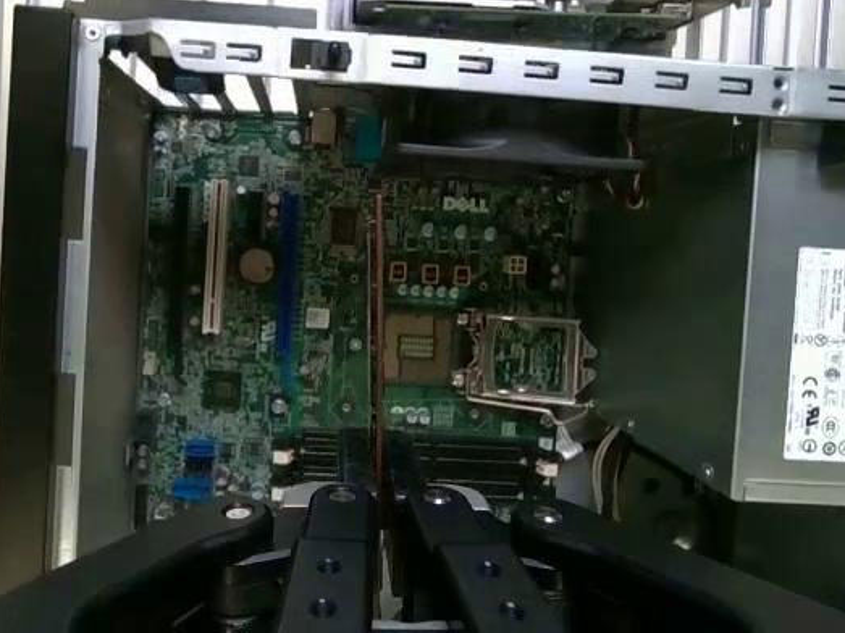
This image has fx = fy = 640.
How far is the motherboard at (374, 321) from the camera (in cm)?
36.9
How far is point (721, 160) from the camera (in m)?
0.246
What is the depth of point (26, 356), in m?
0.210
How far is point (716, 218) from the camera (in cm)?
24.9
